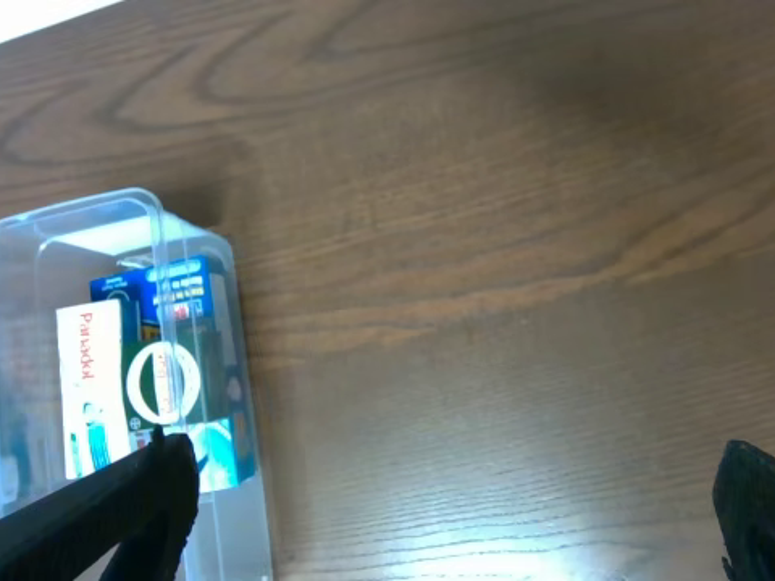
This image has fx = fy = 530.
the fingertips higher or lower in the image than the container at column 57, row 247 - lower
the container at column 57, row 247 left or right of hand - left
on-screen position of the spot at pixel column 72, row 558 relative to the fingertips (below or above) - below
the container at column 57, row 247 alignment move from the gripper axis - left 29.3 cm / down 5.9 cm
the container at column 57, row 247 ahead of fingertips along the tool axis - 28.3 cm
